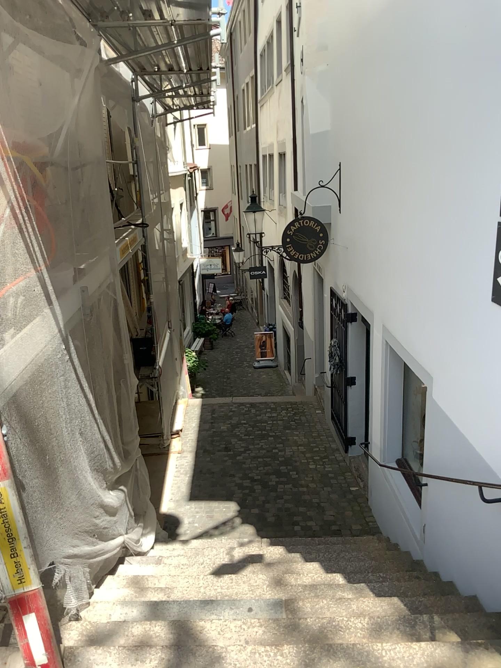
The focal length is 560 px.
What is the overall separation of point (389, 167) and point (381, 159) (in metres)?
0.25

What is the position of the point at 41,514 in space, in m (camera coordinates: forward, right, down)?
(2.61, -0.99, 0.86)

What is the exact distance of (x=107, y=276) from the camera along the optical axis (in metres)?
4.48

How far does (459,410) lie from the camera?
3.35m

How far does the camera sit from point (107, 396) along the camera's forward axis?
13.6 ft

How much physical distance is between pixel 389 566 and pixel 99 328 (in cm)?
277

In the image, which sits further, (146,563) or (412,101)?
(146,563)

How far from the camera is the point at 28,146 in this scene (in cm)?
259

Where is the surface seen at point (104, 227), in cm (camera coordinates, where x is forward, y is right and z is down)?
(448, -119, -85)

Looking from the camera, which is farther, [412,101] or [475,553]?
[412,101]

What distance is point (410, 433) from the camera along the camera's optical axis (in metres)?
4.43

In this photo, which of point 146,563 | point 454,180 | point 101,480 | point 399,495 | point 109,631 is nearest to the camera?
point 109,631

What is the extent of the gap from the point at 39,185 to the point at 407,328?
2832mm

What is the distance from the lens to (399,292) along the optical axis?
4.44m

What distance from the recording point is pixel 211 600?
11.1ft

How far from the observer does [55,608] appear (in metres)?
2.50

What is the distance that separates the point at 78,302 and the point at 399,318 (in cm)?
250

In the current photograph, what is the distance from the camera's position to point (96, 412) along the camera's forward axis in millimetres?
3752

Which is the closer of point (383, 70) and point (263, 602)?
point (263, 602)

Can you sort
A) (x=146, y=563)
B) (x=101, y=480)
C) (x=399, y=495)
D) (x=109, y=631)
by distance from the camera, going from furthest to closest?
(x=399, y=495) → (x=146, y=563) → (x=101, y=480) → (x=109, y=631)

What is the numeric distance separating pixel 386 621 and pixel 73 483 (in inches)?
72.1

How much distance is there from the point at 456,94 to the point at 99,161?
263cm

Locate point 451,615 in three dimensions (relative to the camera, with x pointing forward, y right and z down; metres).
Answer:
(2.98, 1.07, 1.52)
